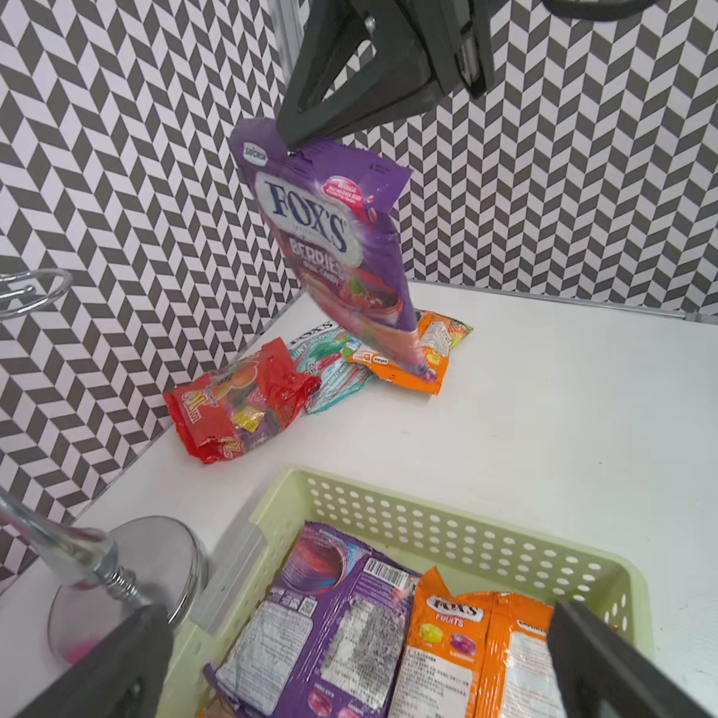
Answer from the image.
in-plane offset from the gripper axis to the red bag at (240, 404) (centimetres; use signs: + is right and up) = (-11.8, -15.0)
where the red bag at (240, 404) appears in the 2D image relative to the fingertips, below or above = above
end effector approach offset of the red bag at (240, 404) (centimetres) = 35.6
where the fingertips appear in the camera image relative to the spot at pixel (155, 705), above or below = above
